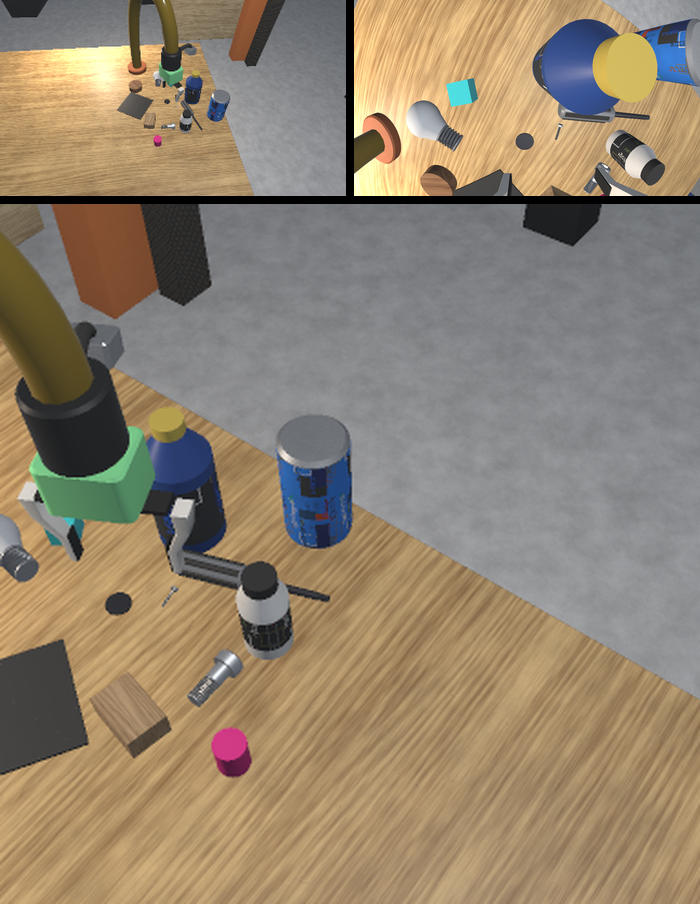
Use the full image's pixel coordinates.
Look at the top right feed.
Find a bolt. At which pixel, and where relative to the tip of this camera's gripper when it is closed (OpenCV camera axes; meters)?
(559, 129), offset (0.016, -0.035, 0.069)

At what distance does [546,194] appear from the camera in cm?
22.7

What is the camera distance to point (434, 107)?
0.186 metres

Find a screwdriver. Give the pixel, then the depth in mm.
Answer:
(598,117), 194 mm

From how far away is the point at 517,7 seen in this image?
0.626 ft

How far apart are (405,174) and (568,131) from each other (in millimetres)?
297

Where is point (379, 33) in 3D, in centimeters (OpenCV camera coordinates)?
(-24.4, -10.7, 18.3)

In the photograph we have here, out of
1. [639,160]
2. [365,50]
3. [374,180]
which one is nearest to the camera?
[639,160]

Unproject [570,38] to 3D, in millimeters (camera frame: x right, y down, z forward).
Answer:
(25, -34, 89)

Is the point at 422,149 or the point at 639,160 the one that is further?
the point at 422,149

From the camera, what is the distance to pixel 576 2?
192 mm

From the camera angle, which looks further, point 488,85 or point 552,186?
point 552,186

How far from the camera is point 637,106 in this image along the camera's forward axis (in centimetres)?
22.1

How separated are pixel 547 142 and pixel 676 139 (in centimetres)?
28.4

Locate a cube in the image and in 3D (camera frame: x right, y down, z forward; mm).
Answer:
(462, 92), at (-73, -6, 180)

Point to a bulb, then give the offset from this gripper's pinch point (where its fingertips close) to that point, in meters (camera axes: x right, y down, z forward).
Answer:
(431, 124), offset (-0.140, -0.045, 0.026)

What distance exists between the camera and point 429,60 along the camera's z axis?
0.197 metres

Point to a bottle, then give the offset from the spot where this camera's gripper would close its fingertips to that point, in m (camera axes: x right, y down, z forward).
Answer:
(612, 66), offset (0.007, -0.088, -0.087)

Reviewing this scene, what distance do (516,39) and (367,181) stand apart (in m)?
0.463

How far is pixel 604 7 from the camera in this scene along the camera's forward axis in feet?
0.635

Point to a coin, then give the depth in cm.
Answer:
[524, 141], 22.0 cm

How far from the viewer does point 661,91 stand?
0.219 meters

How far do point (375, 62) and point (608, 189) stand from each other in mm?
357
